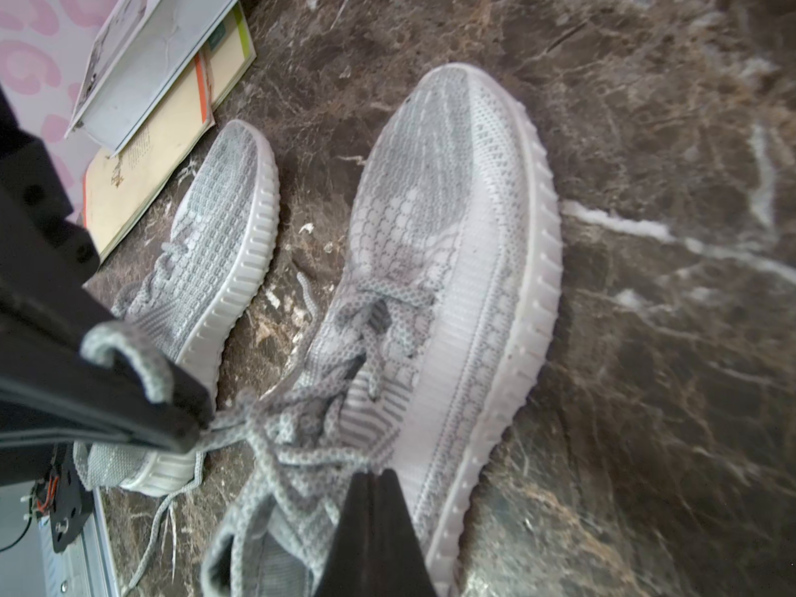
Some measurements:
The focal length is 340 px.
the shoe located at (409, 383) fingertip range:
35 millimeters
forward reach from the fingertips to the ribbed sole located at (529, 338):
38 millimeters
the ribbed sole located at (529, 338) left-right relation to gripper:
right
